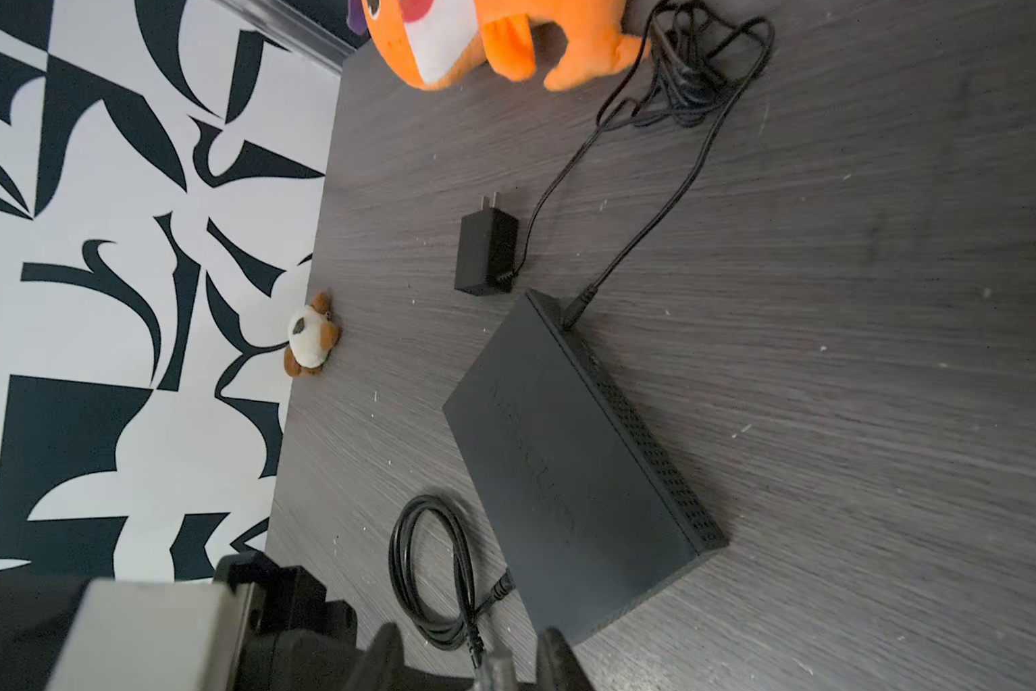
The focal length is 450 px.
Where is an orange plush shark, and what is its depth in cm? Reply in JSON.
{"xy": [443, 27], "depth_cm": 30.2}
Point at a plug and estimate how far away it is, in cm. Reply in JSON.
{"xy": [488, 229], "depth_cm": 30.1}
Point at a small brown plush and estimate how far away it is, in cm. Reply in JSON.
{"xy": [313, 331], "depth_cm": 52.7}
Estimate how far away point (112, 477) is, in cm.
59.7
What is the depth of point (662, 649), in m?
0.213
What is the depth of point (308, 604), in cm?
17.2
